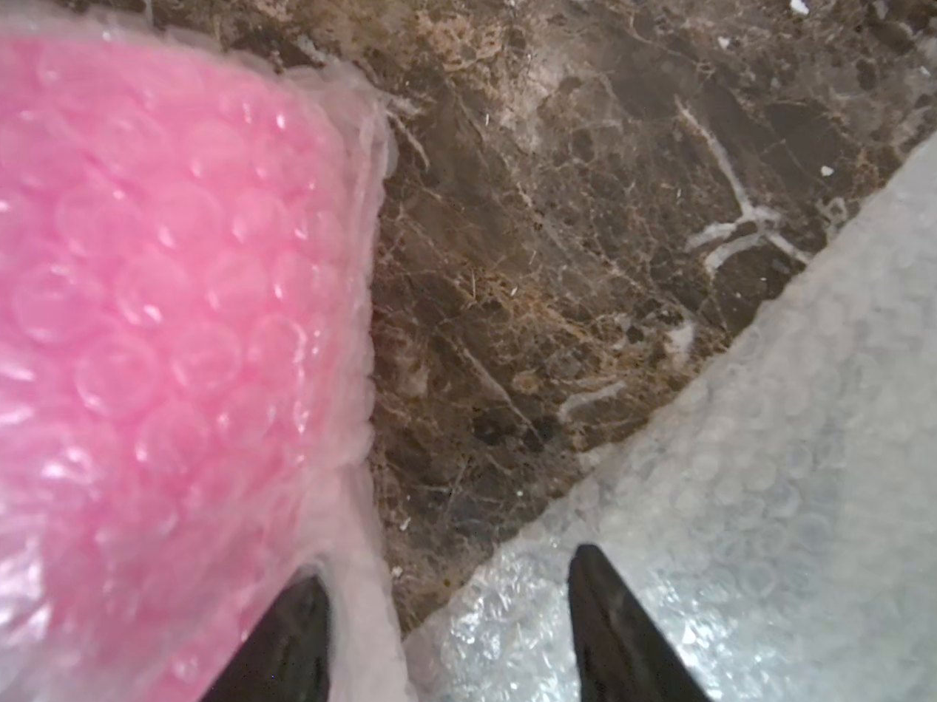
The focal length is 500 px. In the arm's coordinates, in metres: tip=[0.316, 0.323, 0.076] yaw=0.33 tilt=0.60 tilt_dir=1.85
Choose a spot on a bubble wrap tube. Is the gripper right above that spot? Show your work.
Bubble wrap tube: at (876, 522)
Going straight down, the gripper lands at: (447, 491)
Offset right in the image ~ 0.125 m
Offset up in the image ~ -0.005 m
Image right, in the arm's axes = (cos(yaw), sin(yaw)) = (cos(0.33), sin(0.33)) = (0.946, 0.324)
Image up, in the arm's axes = (-sin(yaw), cos(yaw)) = (-0.324, 0.946)
Move = offset right * image right + offset up * image up = 0.125 * (0.946, 0.324) + (-0.005) * (-0.324, 0.946) = (0.120, 0.036) m
Target = tip + move = (0.316, 0.323) + (0.120, 0.036) = (0.436, 0.359) m
Length of the move = sqrt(0.120**2 + 0.036**2) = 0.125 m
Lined up (within 0.02 m)? 0.125 >= 0.02, so no
